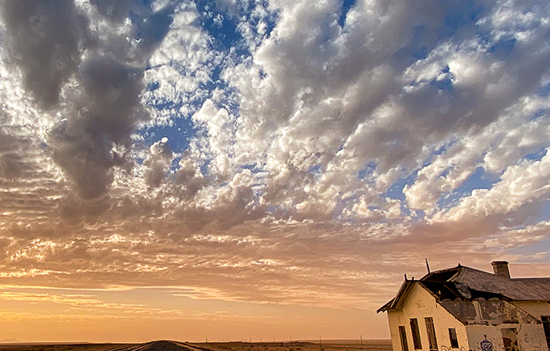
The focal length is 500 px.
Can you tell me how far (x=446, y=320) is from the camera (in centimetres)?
2792

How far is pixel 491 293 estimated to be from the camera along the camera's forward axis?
91.4 feet

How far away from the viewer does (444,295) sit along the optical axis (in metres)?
29.0

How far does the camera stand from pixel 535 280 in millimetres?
32547

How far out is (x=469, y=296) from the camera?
27902 millimetres

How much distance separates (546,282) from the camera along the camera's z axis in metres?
32.4

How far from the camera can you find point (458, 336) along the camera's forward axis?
27047 mm

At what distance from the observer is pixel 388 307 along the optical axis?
1380 inches
